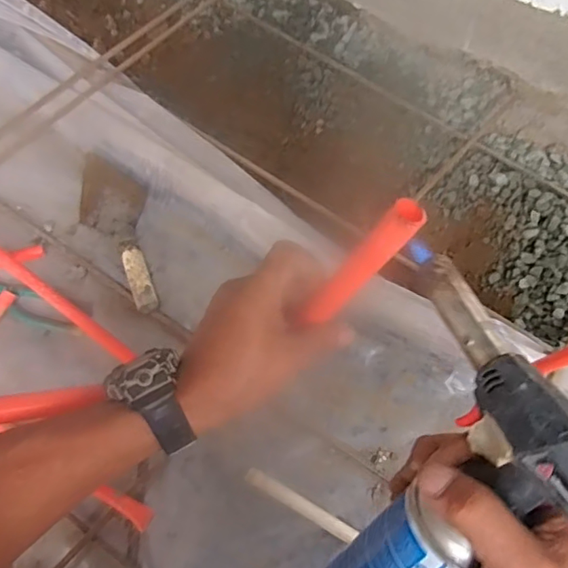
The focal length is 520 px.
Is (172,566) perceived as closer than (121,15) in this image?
Yes

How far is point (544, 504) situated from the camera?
241 mm

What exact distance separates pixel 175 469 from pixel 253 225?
1.314ft

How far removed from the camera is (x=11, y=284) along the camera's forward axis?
85.1 cm

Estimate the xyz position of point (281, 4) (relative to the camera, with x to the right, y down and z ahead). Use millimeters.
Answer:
(-6, -611, 1229)

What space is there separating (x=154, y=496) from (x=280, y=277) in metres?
0.472

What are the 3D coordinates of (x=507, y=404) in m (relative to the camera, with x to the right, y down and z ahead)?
(0.107, 0.058, 0.243)

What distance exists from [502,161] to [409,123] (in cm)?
18.7

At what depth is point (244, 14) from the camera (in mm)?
1228

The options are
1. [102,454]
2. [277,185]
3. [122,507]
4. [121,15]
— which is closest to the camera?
[102,454]

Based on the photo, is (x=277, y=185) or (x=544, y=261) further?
(x=277, y=185)

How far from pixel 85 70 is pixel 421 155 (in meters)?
0.657

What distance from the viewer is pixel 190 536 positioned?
2.199 feet

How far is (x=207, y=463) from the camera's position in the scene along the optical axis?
71.4 centimetres

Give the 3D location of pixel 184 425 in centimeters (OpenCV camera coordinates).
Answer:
(-6.6, 9.5, 33.8)

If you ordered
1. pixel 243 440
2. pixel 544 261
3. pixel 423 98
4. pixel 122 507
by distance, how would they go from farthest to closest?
pixel 423 98, pixel 544 261, pixel 243 440, pixel 122 507

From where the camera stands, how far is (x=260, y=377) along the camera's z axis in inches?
13.82

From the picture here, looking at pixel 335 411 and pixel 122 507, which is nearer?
pixel 122 507

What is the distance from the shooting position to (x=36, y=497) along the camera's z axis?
297 mm

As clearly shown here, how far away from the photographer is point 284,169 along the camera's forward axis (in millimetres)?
1028

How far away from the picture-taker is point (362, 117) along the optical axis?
105.5 centimetres

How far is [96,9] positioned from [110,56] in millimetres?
219

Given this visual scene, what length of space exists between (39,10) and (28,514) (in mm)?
1094
